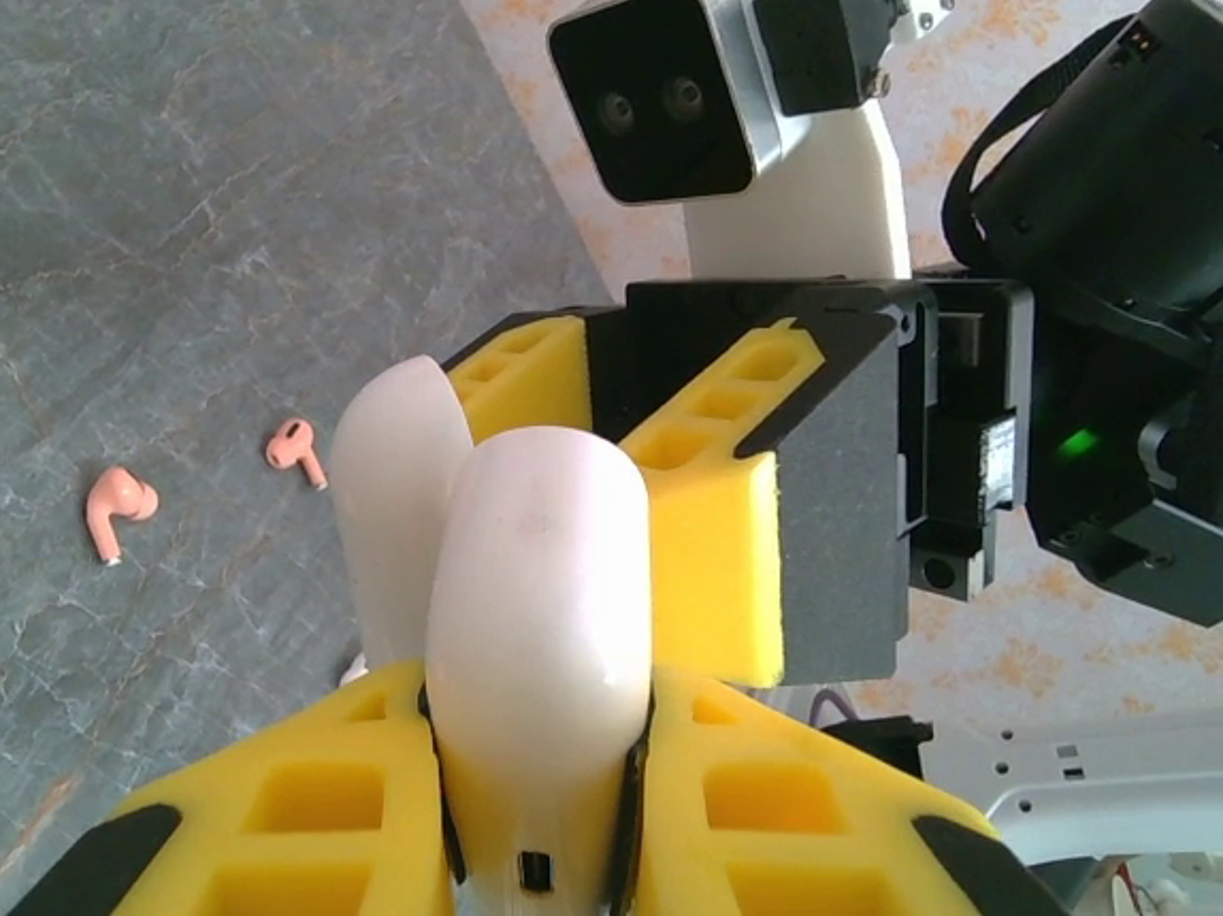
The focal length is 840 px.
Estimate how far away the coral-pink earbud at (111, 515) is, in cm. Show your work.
Actual span ≈ 2.4 cm
Edge pixels: (94, 539), (138, 479)
Span in the image = √((138 - 94)² + (539 - 479)²) = 74 px
Depth = focal length × actual span / span in the image = 840 × 2.4 / 74 = 27.2 cm
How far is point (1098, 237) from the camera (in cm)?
18.2
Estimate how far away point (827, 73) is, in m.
0.152
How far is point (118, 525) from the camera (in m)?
0.292
